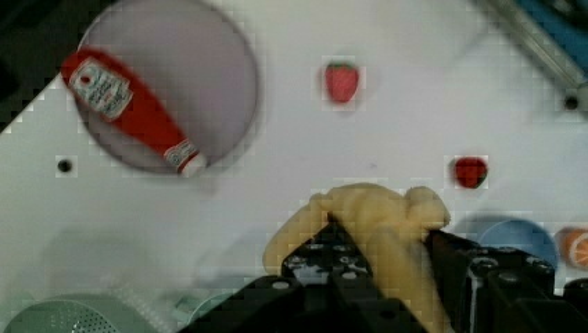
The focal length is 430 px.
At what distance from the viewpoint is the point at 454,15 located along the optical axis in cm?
58.7

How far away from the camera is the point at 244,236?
587 millimetres

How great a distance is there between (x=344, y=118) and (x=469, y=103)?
0.171 m

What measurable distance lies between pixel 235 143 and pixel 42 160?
0.843 ft

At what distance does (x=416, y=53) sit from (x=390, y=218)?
18.56 inches

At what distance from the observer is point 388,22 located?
58.4 cm

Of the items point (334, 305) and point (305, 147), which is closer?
point (334, 305)

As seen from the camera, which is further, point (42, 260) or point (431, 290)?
point (42, 260)

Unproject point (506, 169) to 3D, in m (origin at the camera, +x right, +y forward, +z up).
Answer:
(0.284, 0.589, -0.010)

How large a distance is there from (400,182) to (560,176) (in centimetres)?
22.2

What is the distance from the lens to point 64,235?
0.583 m

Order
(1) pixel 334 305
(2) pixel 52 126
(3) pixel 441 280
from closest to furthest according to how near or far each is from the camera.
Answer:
(1) pixel 334 305 < (3) pixel 441 280 < (2) pixel 52 126

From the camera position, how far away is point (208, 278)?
58.9cm

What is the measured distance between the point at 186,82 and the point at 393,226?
470 millimetres

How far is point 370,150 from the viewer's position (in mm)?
589

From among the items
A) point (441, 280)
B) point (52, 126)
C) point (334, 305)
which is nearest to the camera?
point (334, 305)

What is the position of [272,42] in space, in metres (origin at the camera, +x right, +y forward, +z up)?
(-0.037, 0.579, 0.162)

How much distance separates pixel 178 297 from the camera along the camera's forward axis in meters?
0.589

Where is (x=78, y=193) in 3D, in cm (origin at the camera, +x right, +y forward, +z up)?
(-29.9, 58.0, -4.2)

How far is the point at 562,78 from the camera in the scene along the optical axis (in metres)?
0.582

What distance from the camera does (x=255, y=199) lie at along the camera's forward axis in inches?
23.10

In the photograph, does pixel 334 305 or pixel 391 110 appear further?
pixel 391 110

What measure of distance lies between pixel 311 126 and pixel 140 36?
255mm
